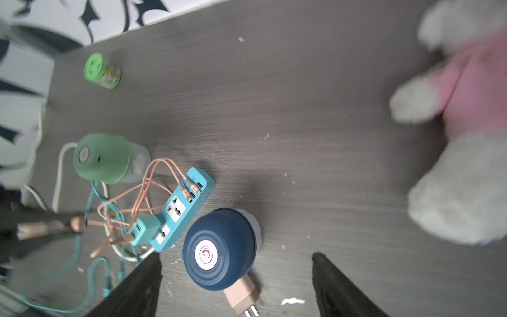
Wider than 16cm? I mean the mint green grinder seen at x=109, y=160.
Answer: No
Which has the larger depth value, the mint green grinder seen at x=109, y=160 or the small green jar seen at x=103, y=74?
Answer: The small green jar
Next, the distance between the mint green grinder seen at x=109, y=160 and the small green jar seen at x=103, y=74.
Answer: 27cm
